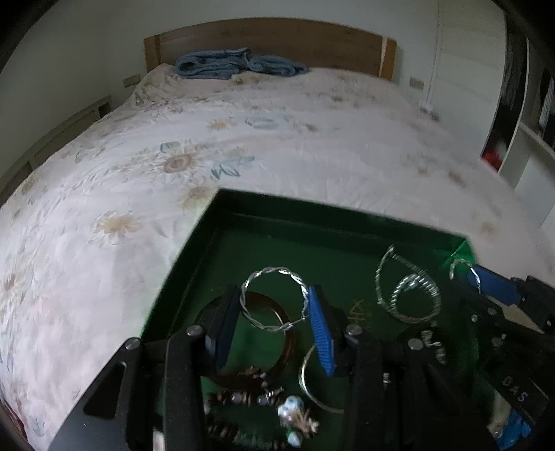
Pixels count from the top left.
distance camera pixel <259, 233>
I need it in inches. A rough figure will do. ~8 in
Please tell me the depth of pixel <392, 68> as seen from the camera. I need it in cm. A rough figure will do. ~107 cm
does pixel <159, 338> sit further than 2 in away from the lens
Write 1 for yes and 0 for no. 1
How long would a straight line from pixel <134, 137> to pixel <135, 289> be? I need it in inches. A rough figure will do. ~19 in
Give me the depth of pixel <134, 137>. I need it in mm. ~444 mm
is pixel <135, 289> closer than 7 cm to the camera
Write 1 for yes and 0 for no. 0
